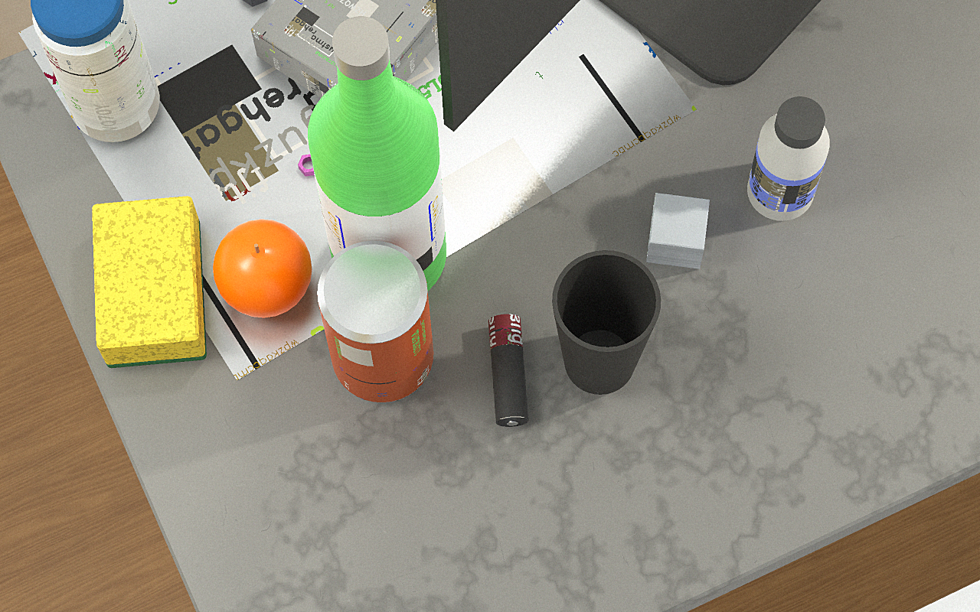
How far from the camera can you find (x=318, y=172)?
130.3cm

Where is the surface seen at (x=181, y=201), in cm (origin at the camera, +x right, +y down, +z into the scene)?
(-19.9, -6.8, 144.1)

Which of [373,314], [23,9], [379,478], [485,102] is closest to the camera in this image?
[373,314]

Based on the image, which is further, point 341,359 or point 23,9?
point 23,9

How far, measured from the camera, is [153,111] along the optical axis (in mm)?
1494

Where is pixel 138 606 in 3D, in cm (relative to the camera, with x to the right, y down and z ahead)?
(-35.2, 30.2, 223.8)

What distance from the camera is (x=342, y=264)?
133.9 cm

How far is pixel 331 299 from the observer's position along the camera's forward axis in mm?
1331

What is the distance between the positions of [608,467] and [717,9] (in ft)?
1.09

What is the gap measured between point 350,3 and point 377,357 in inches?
10.82

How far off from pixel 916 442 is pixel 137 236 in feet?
1.70

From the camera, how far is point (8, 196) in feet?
7.87

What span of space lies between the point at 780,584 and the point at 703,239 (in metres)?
0.88

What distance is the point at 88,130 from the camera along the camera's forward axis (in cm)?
148.6

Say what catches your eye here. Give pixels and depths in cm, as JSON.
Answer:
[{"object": "sponge", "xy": [148, 282], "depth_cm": 142.2}, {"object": "bottle", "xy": [377, 153], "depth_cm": 126.3}]

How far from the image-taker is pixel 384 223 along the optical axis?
4.361ft

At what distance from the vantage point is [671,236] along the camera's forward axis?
1.44m

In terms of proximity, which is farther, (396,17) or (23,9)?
(23,9)
